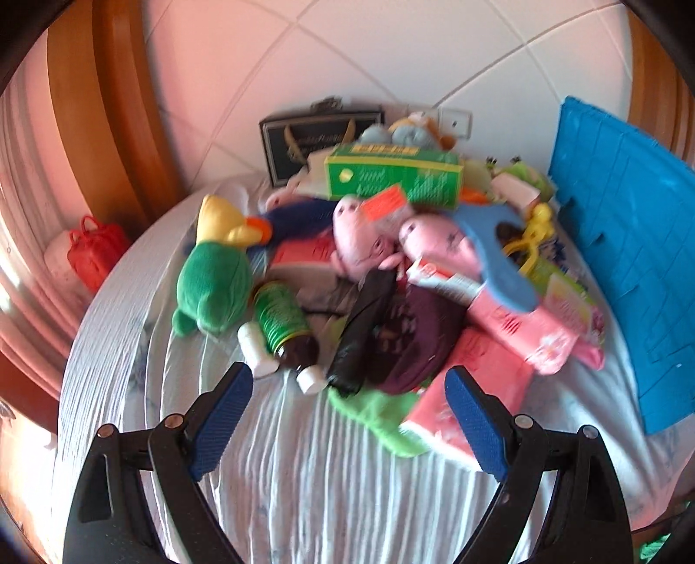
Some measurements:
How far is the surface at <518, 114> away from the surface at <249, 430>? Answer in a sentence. The vector from the surface at <518, 114> to the surface at <249, 430> has a length of 879 millimetres.
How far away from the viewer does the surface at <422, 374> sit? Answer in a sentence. Looking through the camera, the surface at <422, 374> is about 192 millimetres away.
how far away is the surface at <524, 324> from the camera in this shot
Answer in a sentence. From the viewpoint of this photo, the surface at <524, 324> is 189 millimetres away.
